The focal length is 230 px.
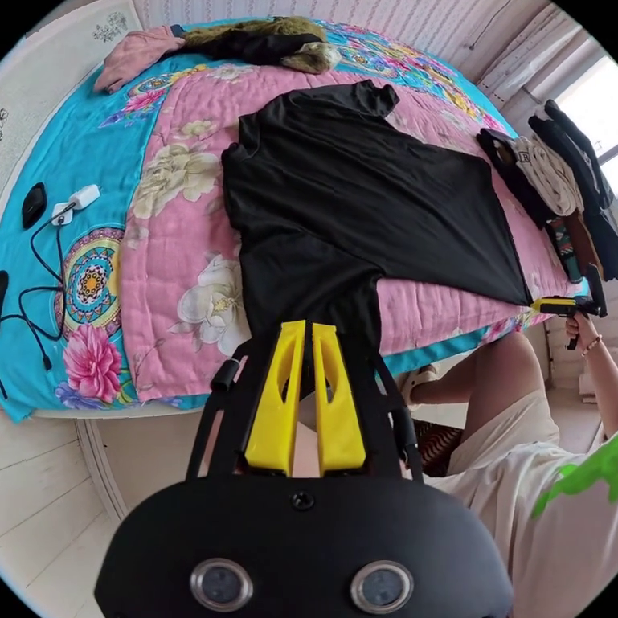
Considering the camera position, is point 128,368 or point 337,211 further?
point 337,211

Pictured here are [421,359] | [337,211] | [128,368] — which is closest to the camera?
[128,368]

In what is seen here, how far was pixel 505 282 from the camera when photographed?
0.414m

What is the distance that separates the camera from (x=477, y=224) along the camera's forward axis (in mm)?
436

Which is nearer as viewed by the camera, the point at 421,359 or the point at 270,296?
the point at 270,296

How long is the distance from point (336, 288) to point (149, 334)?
26.7cm

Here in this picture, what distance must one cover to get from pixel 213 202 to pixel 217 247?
0.081m

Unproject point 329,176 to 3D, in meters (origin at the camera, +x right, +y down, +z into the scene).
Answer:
(0.036, -0.235, 0.362)

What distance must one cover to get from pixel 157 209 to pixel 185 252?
0.104 meters

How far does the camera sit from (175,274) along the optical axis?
0.275 metres

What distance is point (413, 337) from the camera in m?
0.357

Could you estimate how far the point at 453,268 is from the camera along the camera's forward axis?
1.236ft

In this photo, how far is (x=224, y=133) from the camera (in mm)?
362

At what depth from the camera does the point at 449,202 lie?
425 mm

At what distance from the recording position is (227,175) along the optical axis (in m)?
0.315

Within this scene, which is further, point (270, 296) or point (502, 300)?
point (502, 300)

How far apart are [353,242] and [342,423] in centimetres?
30.7

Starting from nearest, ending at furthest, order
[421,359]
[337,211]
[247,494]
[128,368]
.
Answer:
[247,494], [128,368], [337,211], [421,359]

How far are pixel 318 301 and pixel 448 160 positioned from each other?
577 mm

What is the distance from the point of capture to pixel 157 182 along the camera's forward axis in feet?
1.018

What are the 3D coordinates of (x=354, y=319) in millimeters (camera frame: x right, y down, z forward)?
(64, 15, 319)

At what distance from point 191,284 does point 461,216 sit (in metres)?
0.556

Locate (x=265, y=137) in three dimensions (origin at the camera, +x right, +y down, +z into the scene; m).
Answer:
(-0.084, -0.329, 0.360)
